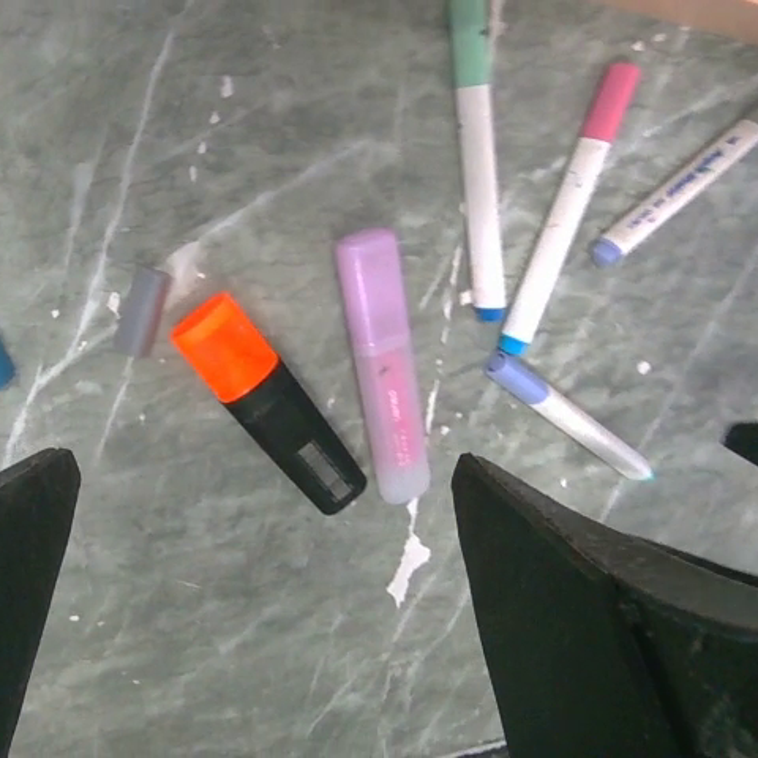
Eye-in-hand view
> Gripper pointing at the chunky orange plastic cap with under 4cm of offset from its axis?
No
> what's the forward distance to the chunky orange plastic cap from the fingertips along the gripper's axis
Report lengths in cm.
8.2
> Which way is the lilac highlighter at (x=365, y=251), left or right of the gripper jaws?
right
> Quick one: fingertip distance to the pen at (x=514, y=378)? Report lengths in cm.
17.9
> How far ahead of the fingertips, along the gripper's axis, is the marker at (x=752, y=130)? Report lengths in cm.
19.7
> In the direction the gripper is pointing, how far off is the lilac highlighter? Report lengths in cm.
11.1
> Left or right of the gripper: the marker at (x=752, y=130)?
right
